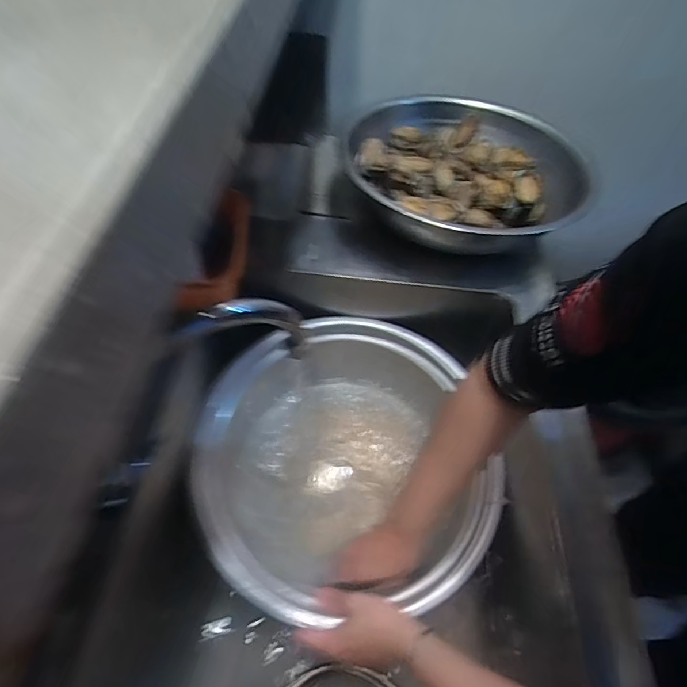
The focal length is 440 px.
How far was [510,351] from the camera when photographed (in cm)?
45.7

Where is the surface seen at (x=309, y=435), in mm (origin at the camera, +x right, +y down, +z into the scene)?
(-59, 163, 780)

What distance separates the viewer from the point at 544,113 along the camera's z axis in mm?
788

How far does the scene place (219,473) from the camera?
68.5cm

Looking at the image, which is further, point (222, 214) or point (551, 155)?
point (551, 155)

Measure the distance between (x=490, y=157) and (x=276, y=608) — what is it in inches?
29.46

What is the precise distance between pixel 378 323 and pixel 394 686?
0.497m

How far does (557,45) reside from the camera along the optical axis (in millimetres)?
633

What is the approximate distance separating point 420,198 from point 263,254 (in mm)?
254

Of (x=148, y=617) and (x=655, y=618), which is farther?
(x=655, y=618)

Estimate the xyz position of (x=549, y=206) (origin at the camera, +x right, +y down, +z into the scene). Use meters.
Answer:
(0.335, -0.222, 0.717)

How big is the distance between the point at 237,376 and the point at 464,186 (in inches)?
19.37

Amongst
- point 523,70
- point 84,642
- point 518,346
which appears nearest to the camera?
point 518,346

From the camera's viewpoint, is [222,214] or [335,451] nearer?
[222,214]

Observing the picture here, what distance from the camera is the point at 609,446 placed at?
78.1cm

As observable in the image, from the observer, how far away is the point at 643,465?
763 millimetres

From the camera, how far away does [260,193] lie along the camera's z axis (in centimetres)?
63.8

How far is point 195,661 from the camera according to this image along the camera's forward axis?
0.636 metres

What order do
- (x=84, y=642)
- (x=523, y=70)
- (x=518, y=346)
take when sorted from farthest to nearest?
(x=523, y=70) > (x=84, y=642) > (x=518, y=346)

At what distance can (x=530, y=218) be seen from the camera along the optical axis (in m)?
0.709

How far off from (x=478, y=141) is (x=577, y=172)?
18.2 centimetres

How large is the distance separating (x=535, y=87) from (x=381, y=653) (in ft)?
2.779

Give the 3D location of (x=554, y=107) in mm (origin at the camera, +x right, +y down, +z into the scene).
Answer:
(367, -411, 768)
